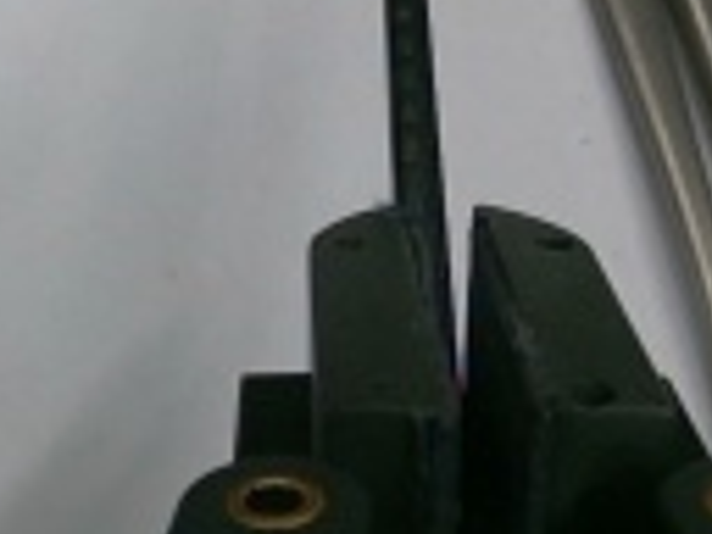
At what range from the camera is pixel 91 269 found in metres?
0.177

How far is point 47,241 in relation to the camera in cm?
17.8

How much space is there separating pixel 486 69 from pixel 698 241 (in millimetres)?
46

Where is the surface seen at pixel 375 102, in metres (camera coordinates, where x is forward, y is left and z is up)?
(0.199, -0.003, 0.027)

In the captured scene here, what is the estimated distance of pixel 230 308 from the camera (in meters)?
0.177

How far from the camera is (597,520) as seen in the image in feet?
0.260

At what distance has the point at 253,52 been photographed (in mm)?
201

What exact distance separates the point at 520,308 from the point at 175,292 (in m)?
0.094

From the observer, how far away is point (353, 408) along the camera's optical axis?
0.080 m

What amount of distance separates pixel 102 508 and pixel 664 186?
0.331 ft

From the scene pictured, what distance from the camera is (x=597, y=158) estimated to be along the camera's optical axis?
0.656 feet

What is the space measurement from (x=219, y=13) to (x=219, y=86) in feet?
0.050

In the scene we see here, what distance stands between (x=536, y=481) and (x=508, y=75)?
5.36 inches

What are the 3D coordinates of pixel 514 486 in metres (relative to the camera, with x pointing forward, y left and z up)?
(0.083, -0.011, -0.015)

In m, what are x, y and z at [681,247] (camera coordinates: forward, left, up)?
(0.191, -0.051, 0.003)

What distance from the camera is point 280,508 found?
0.075m

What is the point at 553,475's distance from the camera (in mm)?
79
